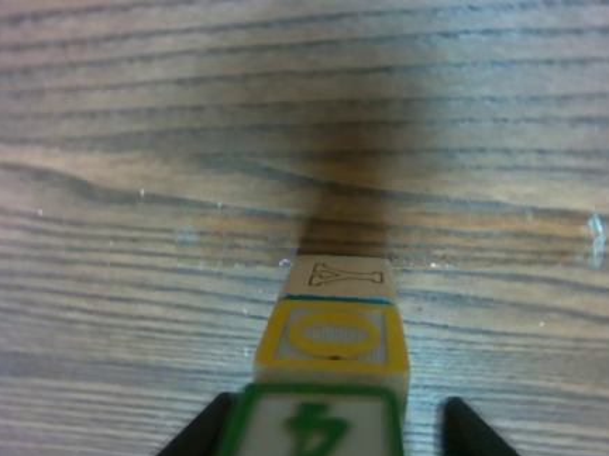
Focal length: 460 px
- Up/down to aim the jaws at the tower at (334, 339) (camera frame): Up.
